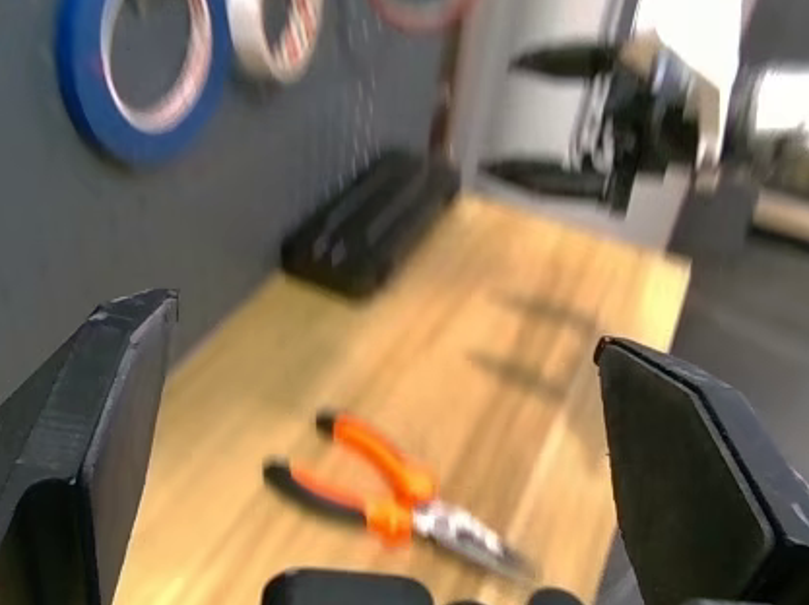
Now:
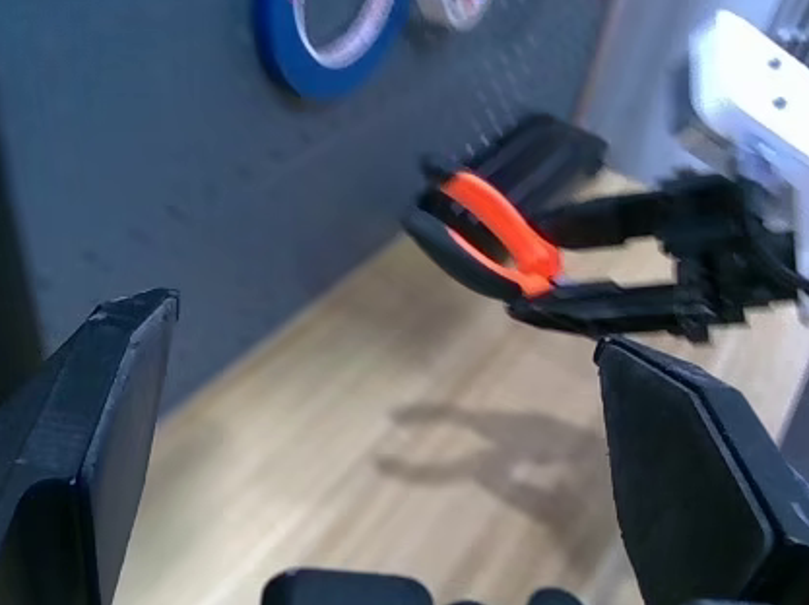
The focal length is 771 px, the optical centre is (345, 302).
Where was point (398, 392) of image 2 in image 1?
[273, 443]
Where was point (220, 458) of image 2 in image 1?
hidden
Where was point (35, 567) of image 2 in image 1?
on the gripper
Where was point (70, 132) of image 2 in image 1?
out of view
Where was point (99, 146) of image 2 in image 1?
out of view
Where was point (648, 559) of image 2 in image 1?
on the gripper
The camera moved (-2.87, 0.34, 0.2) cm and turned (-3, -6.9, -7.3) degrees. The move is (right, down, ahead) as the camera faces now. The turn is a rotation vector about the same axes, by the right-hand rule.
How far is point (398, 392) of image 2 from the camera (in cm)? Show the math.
In image 1: (273, 443)
Lens distortion: small
With the camera's turn undone = (273, 443) rotated by (3, 6.9, 7.3) degrees = (351, 397)
Disparity in x = 351 - 398 = -47 px
Pixels from centre = 351 - 345 = 6 px
Depth = (focal length · move right - pixels from centre · move ahead) / disparity = (771 · (-2.87) - 6 · 0.2) / (-47) = (-2212.77 - 1.2) / (-47) = -2213.97 / (-47) = 47.1 cm
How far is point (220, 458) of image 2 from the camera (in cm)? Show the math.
In image 1: hidden, so can't triangulate
Depth ≈ 43.4 cm
